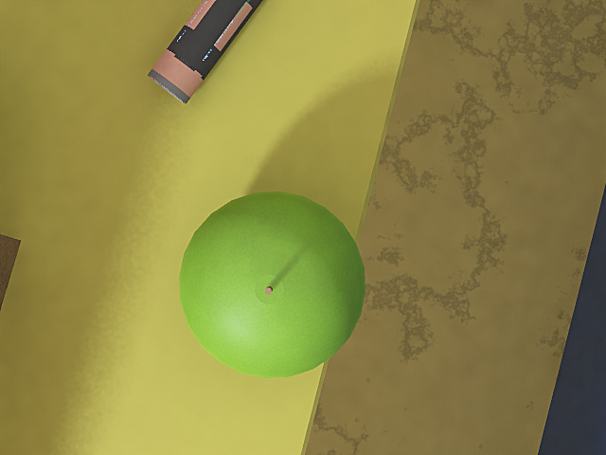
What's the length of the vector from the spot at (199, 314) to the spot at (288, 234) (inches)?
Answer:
1.8
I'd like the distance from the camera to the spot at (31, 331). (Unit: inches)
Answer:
15.3
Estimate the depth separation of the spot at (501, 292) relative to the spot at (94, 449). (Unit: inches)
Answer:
29.1
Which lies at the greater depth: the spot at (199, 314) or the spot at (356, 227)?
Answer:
spot at (356, 227)
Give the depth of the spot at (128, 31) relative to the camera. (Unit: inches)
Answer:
15.4
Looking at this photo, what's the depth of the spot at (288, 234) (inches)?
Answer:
12.7
